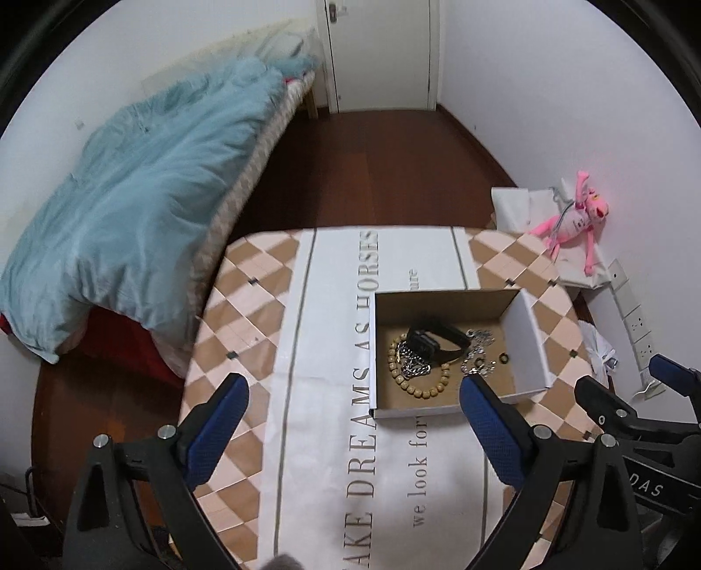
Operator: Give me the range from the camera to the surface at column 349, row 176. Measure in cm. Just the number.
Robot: 130.6
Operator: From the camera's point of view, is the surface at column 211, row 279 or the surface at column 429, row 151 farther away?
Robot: surface at column 429, row 151
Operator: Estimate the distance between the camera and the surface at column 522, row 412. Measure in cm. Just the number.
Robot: 25.4
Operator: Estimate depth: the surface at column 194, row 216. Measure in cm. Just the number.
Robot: 40.9
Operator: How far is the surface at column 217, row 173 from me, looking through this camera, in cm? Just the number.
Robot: 46.0
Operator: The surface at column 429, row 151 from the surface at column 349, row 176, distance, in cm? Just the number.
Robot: 56.6
